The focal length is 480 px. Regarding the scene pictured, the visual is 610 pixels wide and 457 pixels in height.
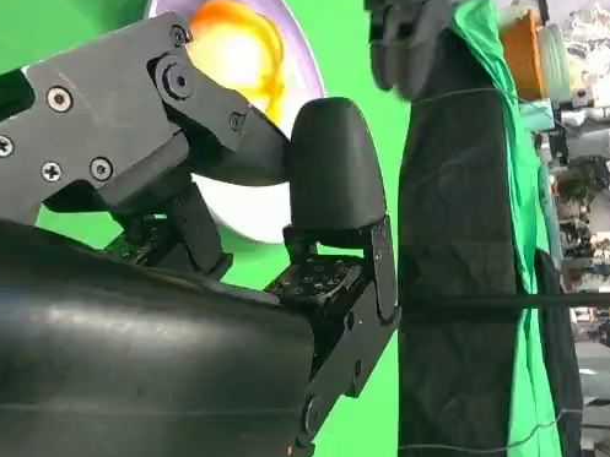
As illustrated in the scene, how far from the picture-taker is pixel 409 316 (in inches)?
40.71

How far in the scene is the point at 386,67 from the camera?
265 millimetres

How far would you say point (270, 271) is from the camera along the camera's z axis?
1.138 ft

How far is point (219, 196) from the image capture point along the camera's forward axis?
0.944ft
